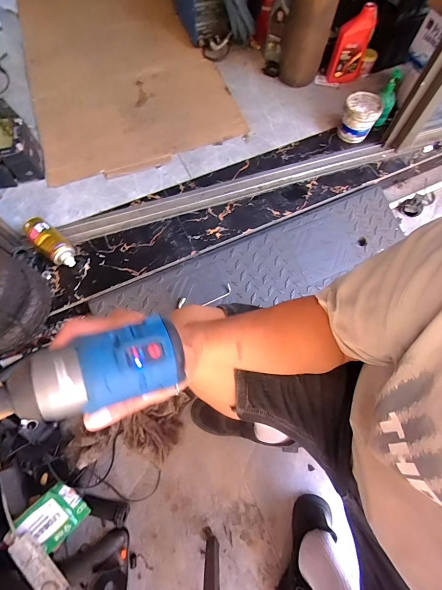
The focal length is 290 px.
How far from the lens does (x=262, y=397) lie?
424mm

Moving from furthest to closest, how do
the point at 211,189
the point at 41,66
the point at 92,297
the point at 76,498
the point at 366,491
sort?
the point at 41,66
the point at 211,189
the point at 92,297
the point at 76,498
the point at 366,491

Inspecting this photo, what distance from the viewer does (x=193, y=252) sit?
87.2 centimetres

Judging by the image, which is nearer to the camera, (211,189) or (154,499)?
(154,499)

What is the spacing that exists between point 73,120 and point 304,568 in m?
1.487

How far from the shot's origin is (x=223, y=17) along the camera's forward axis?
43.70 inches

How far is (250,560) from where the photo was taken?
0.670 meters

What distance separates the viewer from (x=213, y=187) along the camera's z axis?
3.136 feet

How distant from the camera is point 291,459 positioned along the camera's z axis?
2.466ft

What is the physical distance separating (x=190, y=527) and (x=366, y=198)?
1.066 meters

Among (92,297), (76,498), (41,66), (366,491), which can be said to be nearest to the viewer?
(366,491)

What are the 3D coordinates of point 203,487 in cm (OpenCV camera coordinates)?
(-4.5, 48.0, 72.6)

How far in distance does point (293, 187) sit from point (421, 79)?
1.519 ft

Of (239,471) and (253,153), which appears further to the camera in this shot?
(253,153)

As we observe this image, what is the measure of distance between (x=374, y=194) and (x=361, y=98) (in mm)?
336

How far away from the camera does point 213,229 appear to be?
0.902 m

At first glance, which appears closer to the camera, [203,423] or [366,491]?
[366,491]

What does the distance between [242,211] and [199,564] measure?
3.058 ft

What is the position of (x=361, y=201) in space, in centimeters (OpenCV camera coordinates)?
(46.2, -30.9, 95.9)

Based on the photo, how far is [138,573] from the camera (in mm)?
659

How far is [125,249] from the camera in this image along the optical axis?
0.874 m

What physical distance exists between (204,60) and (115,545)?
165.9cm

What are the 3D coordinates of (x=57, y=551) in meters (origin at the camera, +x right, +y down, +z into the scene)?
(-0.372, 0.584, 0.663)
